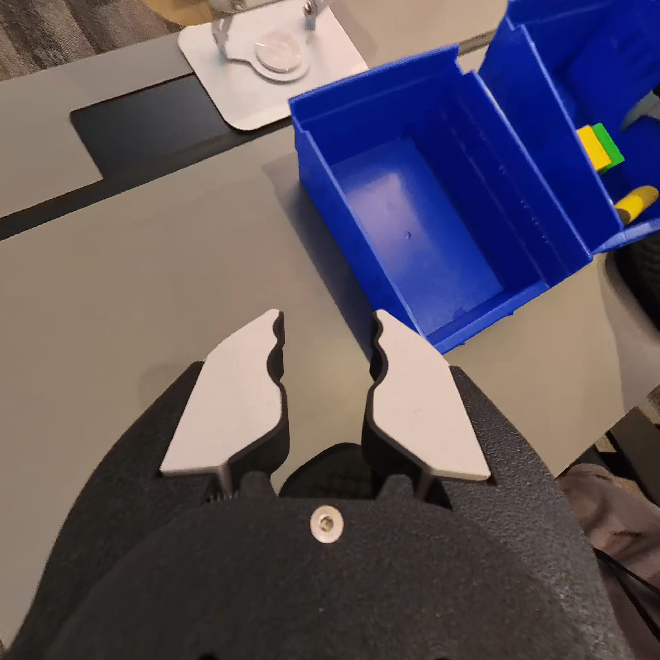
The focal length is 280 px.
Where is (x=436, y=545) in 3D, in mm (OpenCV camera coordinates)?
(18, 37, 47)

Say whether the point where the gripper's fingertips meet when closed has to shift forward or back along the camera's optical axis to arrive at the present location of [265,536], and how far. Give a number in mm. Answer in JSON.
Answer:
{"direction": "back", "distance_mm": 97}

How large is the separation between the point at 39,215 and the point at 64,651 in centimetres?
43.0

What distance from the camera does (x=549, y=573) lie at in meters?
0.047

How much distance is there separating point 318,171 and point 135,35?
61.97 inches

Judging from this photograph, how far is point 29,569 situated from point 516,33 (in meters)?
0.727

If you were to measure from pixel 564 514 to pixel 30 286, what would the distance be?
1.460 feet

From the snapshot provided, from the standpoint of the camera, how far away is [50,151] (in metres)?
0.320

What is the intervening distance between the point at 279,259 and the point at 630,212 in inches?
18.20

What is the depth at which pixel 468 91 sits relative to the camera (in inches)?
12.35

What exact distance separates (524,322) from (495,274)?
0.254 ft

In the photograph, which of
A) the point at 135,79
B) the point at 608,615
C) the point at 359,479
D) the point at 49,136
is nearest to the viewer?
the point at 608,615

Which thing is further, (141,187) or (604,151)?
(604,151)

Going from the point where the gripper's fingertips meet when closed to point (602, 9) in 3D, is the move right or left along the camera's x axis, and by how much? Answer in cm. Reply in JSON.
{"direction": "right", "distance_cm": 35.1}

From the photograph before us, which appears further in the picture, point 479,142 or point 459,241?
point 459,241

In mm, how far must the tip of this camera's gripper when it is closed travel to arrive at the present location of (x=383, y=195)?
302

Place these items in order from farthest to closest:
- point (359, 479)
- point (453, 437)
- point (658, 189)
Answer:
point (658, 189) > point (359, 479) > point (453, 437)

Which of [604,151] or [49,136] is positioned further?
[604,151]

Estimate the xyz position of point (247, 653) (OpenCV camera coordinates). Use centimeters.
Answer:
(-1.1, 4.3, 3.6)

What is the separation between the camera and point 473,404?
0.259ft

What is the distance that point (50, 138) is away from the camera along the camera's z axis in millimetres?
322

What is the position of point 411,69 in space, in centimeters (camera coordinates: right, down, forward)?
(8.8, -28.4, 30.1)

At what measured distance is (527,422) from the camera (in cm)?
36.0

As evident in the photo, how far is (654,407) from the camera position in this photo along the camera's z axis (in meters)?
1.247

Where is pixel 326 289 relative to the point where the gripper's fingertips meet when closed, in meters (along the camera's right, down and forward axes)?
(-0.003, -0.043, 0.202)

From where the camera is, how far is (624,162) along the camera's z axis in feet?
1.326

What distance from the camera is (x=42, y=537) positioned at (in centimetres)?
26.3
